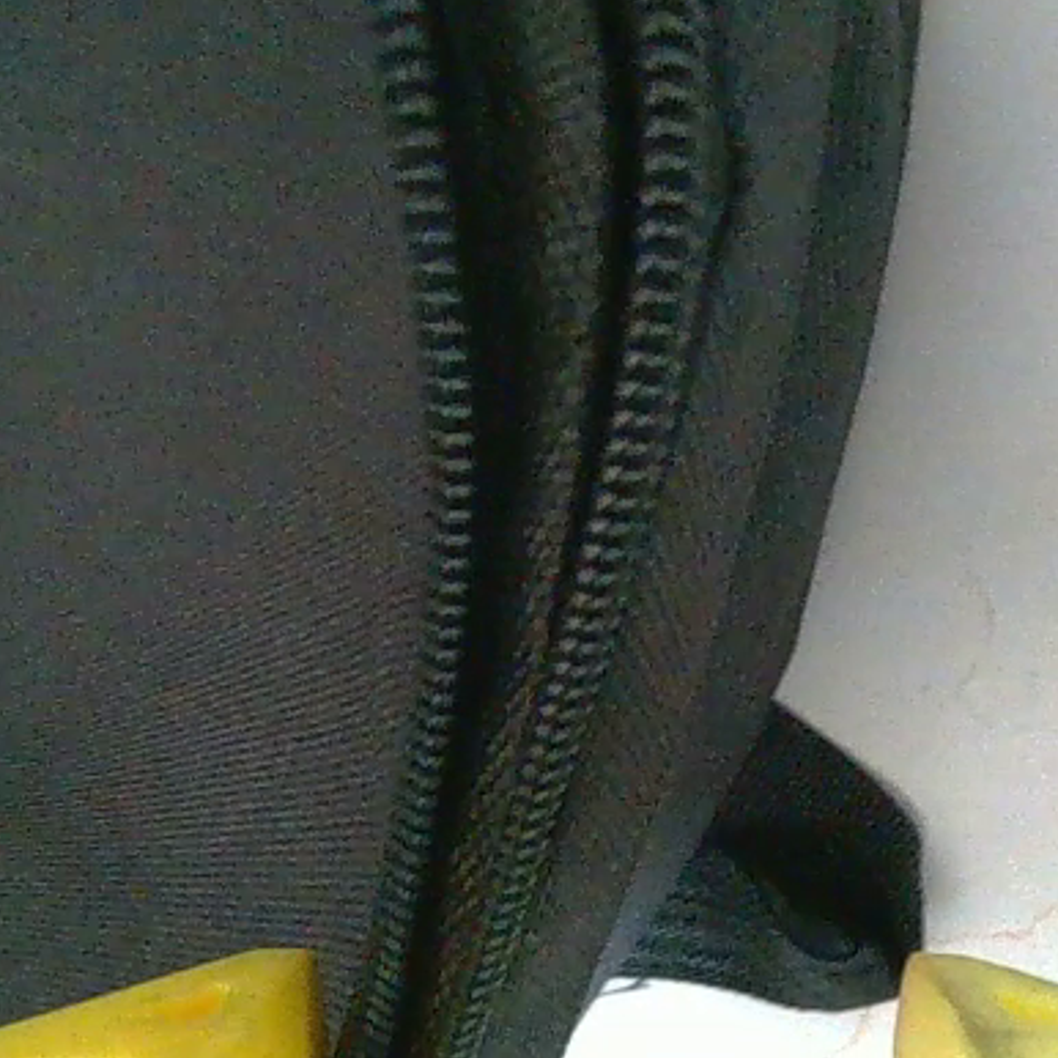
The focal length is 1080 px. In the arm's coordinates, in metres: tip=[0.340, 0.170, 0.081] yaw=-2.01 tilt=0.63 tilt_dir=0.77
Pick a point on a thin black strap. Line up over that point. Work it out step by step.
Thin black strap: pixel (796, 905)
Going straight down, the gripper lands at: (889, 760)
Offset right in the picture ≈ -0.011 m
Offset up in the picture ≈ -0.024 m
Picture right, in the arm's axes = (cos(yaw), sin(yaw)) = (cos(-2.01), sin(-2.01)) = (-0.425, -0.905)
Picture up, in the arm's axes = (-sin(yaw), cos(yaw)) = (0.905, -0.425)
Move = offset right * picture right + offset up * picture up = -0.011 * (-0.425, -0.905) + (-0.024) * (0.905, -0.425) = (-0.017, 0.020) m
New position = tip + move = (0.340, 0.170) + (-0.017, 0.020) = (0.323, 0.190) m
Distance to move = sqrt((-0.017)^2 + 0.020^2) = 0.026 m
Lined up to begin with (within 0.02 m)? 0.026 >= 0.02, so no
